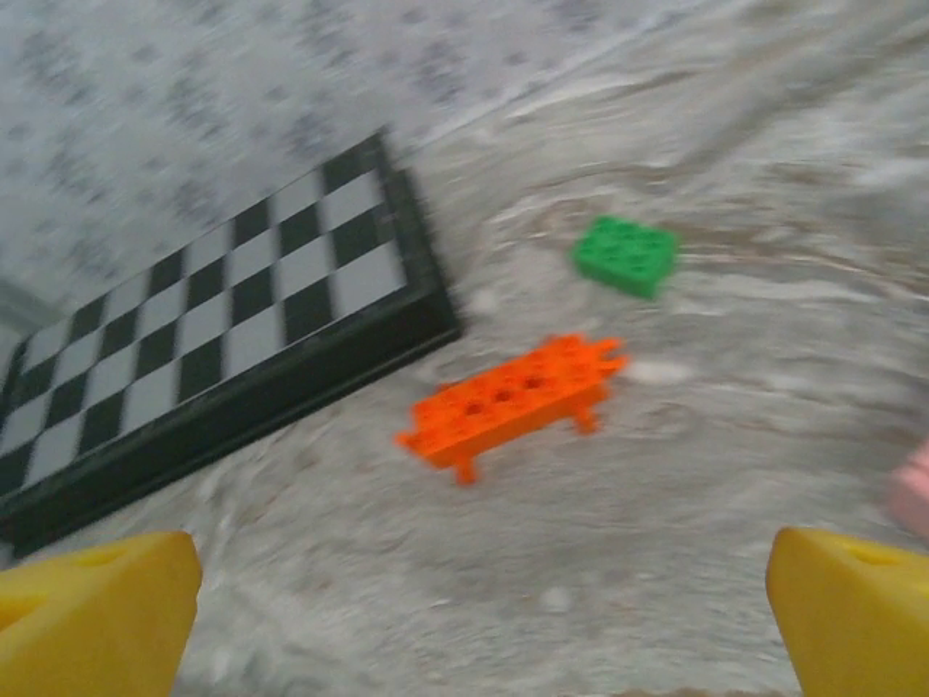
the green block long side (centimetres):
5.1
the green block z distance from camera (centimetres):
29.4
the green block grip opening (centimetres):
3.5
